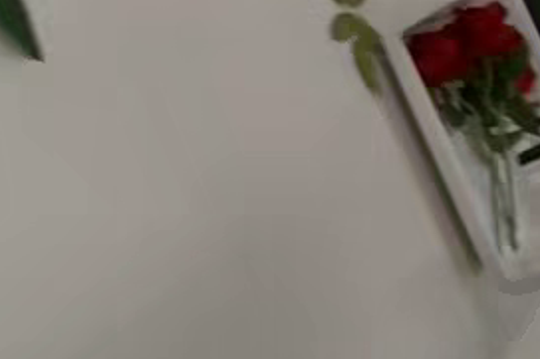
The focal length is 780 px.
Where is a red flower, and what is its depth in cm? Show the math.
Pixel: (439, 58)
Edge pixels: (417, 68), (462, 45)
Size in pixels = sqrt((462 - 417)^2 + (68 - 45)^2) = 51 px
Physical size ≈ 5.9 cm
Depth = focal length * physical size / size in pixels = 780 * 5.9 / 51 = 90.2 cm
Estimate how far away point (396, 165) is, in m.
0.903
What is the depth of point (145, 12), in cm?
69.2
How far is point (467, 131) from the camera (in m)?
1.053
